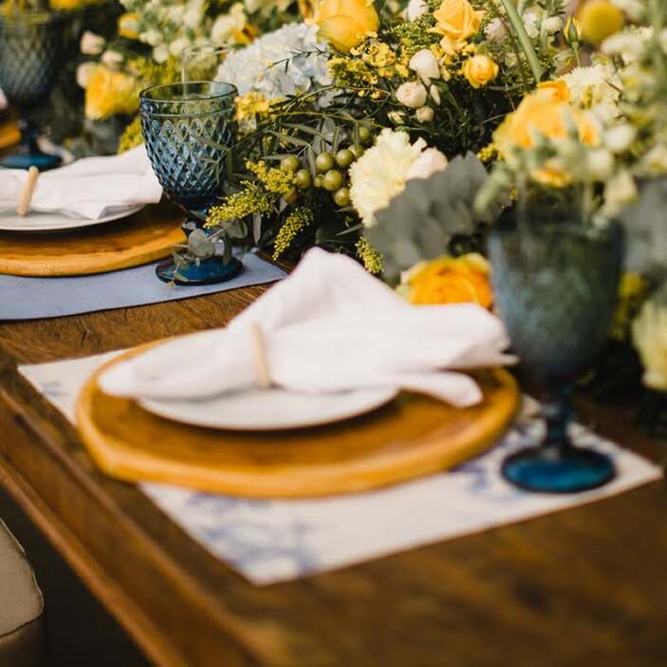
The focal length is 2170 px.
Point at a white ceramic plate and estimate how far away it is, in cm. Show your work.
Location: (272, 410)
Edges: (143, 407), (392, 400)
Apparent size = √((392 - 143)² + (407 - 400)²) = 249 px
Physical size ≈ 17.4 cm
Distance = focal length · physical size / apparent size = 2170 · 17.4 / 249 = 151.6 cm
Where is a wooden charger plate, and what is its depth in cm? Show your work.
Location: (294, 453)
Edges: (90, 453), (502, 434)
Apparent size = √((502 - 90)² + (453 - 434)²) = 412 px
Physical size ≈ 28.3 cm
Distance = focal length · physical size / apparent size = 2170 · 28.3 / 412 = 149.1 cm
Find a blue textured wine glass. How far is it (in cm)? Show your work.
Location: (557, 334)
Edges: (554, 223), (559, 492)
Apparent size = √((559 - 554)² + (492 - 223)²) = 269 px
Physical size ≈ 17.8 cm
Distance = focal length · physical size / apparent size = 2170 · 17.8 / 269 = 143.6 cm
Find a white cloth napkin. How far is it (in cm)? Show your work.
Location: (325, 342)
Edges: (103, 376), (505, 332)
Apparent size = √((505 - 103)² + (376 - 332)²) = 404 px
Physical size ≈ 29.4 cm
Distance = focal length · physical size / apparent size = 2170 · 29.4 / 404 = 157.9 cm
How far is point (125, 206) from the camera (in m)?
2.048
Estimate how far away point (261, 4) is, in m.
2.345
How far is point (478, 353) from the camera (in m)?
1.566
